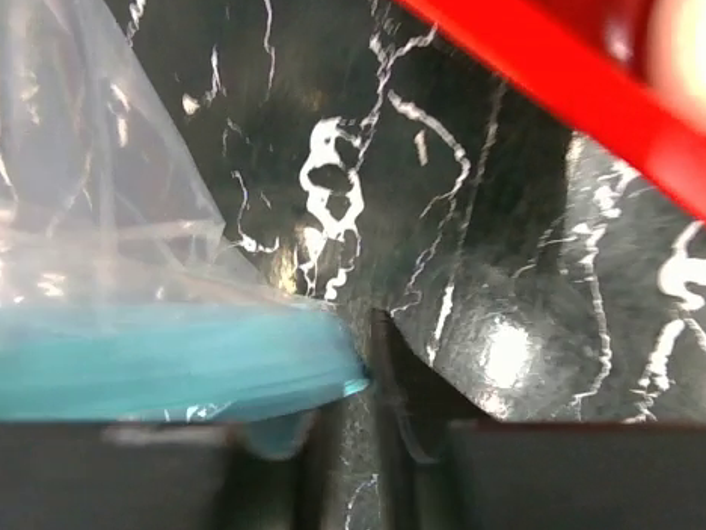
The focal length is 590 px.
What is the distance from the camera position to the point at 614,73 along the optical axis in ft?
0.375

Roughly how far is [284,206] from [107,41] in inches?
3.67

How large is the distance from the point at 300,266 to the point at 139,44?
0.106 meters

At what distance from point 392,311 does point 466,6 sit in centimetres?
12.8

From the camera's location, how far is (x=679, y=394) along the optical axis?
205mm

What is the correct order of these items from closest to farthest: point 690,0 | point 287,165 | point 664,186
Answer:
point 664,186 < point 690,0 < point 287,165

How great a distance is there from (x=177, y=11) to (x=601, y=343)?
0.644 ft

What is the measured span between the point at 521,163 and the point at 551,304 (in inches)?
2.00

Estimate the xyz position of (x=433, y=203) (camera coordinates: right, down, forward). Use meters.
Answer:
(0.029, -0.022, 0.210)

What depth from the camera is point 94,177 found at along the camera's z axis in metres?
0.231

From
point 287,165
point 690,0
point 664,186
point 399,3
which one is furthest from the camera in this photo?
point 287,165

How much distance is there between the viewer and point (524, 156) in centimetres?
19.8

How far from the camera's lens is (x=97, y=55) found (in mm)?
226

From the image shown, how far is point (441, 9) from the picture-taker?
120 millimetres

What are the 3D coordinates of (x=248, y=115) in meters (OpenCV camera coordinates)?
(-0.039, -0.056, 0.221)

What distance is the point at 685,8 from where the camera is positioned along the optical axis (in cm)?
13.9

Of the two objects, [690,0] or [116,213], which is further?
[116,213]

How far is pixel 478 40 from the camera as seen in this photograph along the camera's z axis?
119mm

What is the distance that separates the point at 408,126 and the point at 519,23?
9.0cm

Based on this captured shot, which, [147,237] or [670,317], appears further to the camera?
[147,237]

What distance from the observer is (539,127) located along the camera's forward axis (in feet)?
0.637

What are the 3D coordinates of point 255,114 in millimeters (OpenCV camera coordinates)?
(-36, -56, 220)
